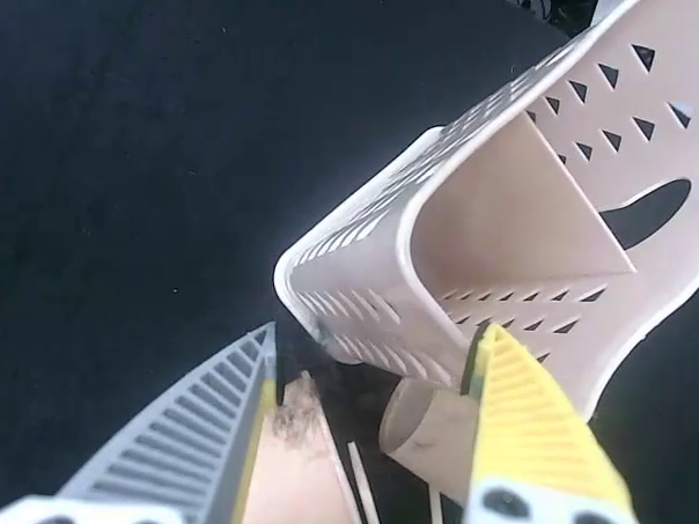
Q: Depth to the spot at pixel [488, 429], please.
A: Roughly 9.4 centimetres
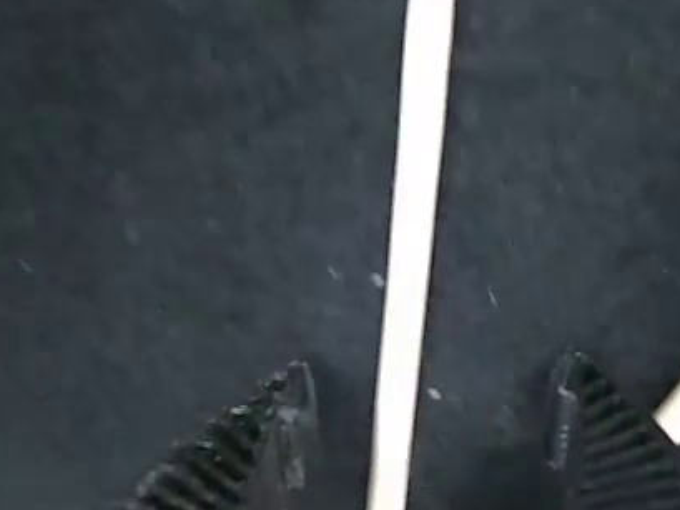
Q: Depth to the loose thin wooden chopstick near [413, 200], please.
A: Roughly 11.8 centimetres
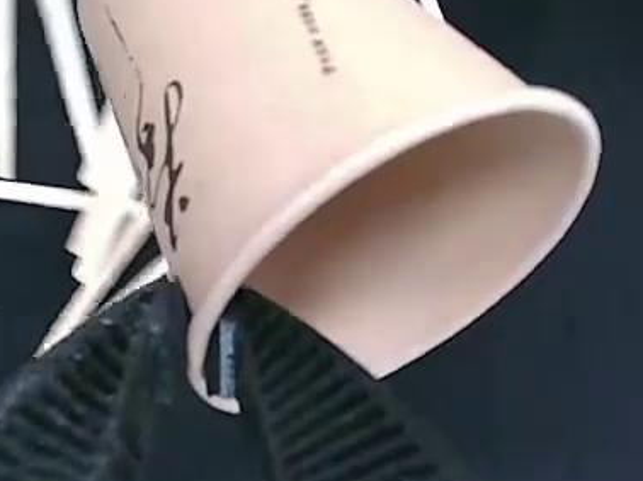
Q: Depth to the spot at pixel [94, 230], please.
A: Roughly 24.4 centimetres
